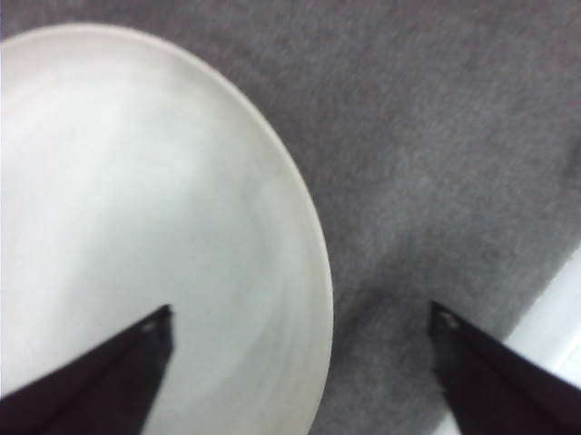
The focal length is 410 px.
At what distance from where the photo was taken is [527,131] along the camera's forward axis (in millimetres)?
142

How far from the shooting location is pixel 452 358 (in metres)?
0.106

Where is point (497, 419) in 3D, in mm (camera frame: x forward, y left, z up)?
(88, -41, -43)

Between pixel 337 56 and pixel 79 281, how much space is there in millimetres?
145

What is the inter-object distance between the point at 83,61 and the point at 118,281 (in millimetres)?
91

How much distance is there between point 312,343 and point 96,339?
0.331ft

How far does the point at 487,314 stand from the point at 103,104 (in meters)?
0.171

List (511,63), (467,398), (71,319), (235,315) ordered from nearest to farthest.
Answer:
(467,398), (511,63), (235,315), (71,319)

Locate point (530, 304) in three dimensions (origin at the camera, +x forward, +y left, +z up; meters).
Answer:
(0.144, -0.079, -0.030)

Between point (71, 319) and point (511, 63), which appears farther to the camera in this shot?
point (71, 319)

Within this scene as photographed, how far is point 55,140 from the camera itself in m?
0.181

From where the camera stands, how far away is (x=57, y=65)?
0.167m

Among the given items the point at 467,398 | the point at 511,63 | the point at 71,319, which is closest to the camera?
the point at 467,398

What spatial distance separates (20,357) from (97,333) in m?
0.044

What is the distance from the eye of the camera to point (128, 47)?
0.154 meters

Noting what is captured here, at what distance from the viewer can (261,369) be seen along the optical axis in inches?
6.31

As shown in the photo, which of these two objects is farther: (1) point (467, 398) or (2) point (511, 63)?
(2) point (511, 63)

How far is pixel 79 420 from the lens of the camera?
0.077 metres

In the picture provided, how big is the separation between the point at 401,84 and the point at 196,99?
0.075 metres

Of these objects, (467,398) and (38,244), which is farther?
(38,244)

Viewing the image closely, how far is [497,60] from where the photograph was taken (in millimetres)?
143

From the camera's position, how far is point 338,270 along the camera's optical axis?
0.159 meters

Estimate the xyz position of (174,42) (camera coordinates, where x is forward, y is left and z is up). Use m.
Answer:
(0.170, 0.052, 0.072)
